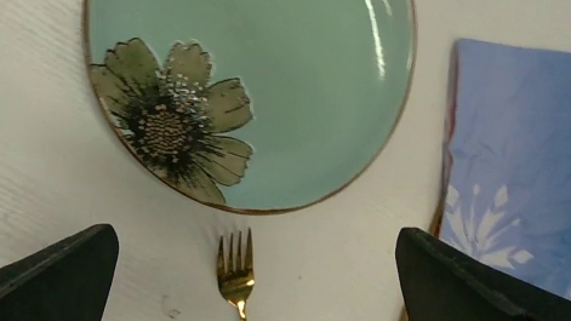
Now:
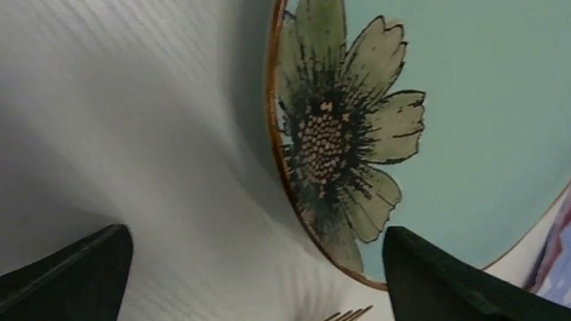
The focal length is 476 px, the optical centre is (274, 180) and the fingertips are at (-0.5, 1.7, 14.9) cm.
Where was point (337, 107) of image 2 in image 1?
[170, 105]
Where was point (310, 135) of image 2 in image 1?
[153, 126]
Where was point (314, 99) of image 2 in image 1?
[148, 105]
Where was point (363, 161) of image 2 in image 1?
[207, 134]
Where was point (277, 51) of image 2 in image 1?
[96, 86]
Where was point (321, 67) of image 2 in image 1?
[145, 85]
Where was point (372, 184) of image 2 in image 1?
[222, 147]
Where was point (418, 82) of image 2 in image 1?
[229, 73]
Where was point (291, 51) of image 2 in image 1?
[111, 83]
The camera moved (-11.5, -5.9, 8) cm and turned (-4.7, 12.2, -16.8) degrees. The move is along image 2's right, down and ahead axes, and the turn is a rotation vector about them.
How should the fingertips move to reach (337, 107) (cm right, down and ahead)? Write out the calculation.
In image 1: (170, 105)
Lens distortion: small
Corrected for the turn = (170, 105) rotated by (4.7, -12.2, 16.8) degrees = (91, 13)
Disparity in x = 91 - 337 = -246 px
Pixels from centre = 91 - 274 = -183 px
Depth = (focal length × move right - pixels from centre × move ahead) / disparity = (476 × (-11.5) - (-183) × 8) / (-246) = (-5474 - (-1464)) / (-246) = -4010 / (-246) = 16.3 cm
Right of the camera = (x - centre x) × depth / focal length = (337 - 274) × 16.3 / 476 = 2.2 cm
Down from the camera = (y - centre y) × depth / focal length = (107 - 180) × 16.3 / 476 = -2.5 cm
Offset = (right, down, depth) - fingertips = (2.2, -2.5, 16.3) - (-0.5, 1.7, 14.9) = (2.7, -4.2, 1.4) cm
Would closing now pinch that exact spot? no
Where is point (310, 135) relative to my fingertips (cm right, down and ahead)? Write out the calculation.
In image 1: (153, 126)
Lens distortion: small
Corrected for the turn = (153, 126) rotated by (4.7, -12.2, 16.8) degrees = (65, 29)
Disparity in x = 65 - 310 = -245 px
Pixels from centre = 65 - 274 = -209 px
Depth = (focal length × move right - pixels from centre × move ahead) / disparity = (476 × (-11.5) - (-209) × 8) / (-245) = (-5474 - (-1672)) / (-245) = -3802 / (-245) = 15.5 cm
Right of the camera = (x - centre x) × depth / focal length = (310 - 274) × 15.5 / 476 = 1.2 cm
Down from the camera = (y - centre y) × depth / focal length = (135 - 180) × 15.5 / 476 = -1.5 cm
Offset = (right, down, depth) - fingertips = (1.2, -1.5, 15.5) - (-0.5, 1.7, 14.9) = (1.7, -3.2, 0.6) cm
Would closing now pinch that exact spot? no
